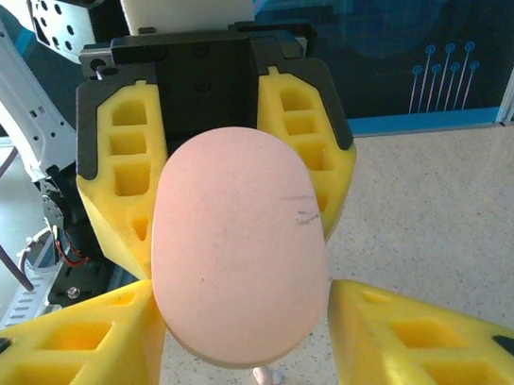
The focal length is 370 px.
To point right at the case @ [240, 253], I need to shift 0.2cm left and 1.7cm up.
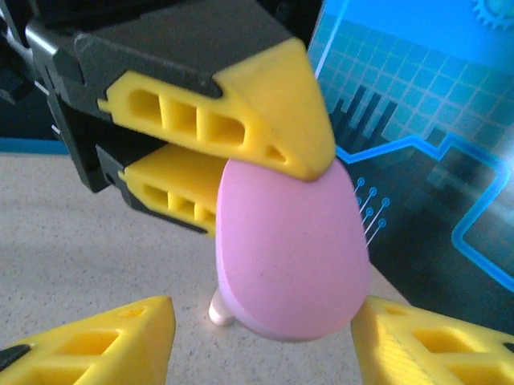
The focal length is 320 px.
To point right at the pink charging case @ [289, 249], I need to shift 0.6cm right and 2.7cm up.
